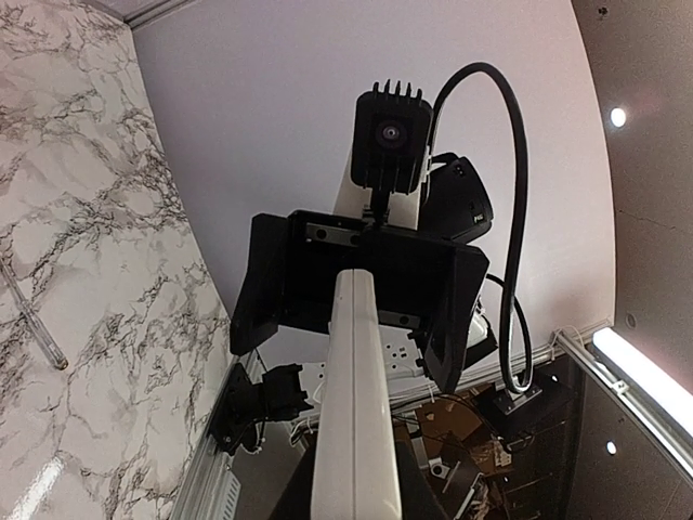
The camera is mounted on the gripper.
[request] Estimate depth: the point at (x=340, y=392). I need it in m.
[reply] approximately 0.08m
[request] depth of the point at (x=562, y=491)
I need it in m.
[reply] approximately 3.58m
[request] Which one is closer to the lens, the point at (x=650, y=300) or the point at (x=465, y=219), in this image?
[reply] the point at (x=465, y=219)
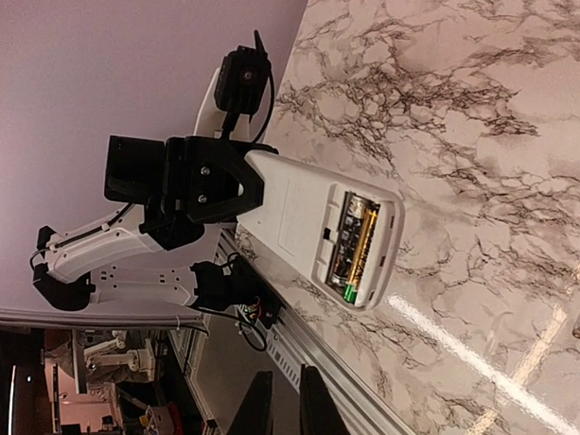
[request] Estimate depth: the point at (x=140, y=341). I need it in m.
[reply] approximately 1.34m
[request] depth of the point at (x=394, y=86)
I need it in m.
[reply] approximately 0.43m
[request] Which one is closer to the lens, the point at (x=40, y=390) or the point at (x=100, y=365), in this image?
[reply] the point at (x=100, y=365)
